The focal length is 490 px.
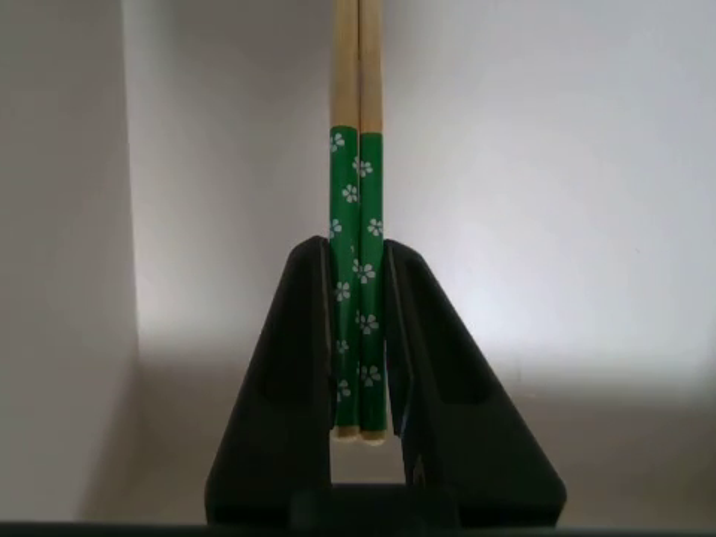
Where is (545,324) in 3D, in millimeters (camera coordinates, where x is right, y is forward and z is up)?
(99, 269, -30)

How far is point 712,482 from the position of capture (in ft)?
0.947

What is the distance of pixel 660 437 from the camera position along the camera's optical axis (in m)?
0.291

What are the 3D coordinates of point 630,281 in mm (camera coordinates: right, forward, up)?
(141, 265, -7)

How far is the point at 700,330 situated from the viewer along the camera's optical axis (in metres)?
0.271

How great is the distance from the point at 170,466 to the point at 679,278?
0.290 meters

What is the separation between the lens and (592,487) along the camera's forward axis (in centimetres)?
28.8

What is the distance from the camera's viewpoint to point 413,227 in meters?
0.248

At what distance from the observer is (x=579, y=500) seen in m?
0.280

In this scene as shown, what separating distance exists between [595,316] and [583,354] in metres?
0.022

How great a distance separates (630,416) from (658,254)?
9.5 centimetres

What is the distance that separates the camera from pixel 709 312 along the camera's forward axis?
0.879 ft

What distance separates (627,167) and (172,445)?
28.7 cm

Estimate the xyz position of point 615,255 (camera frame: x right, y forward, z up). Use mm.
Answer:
(132, 261, 7)

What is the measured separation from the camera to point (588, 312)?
26.9 centimetres

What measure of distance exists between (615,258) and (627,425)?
0.331ft

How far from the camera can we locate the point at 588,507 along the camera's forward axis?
10.91 inches

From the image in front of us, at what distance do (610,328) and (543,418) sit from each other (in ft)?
0.207
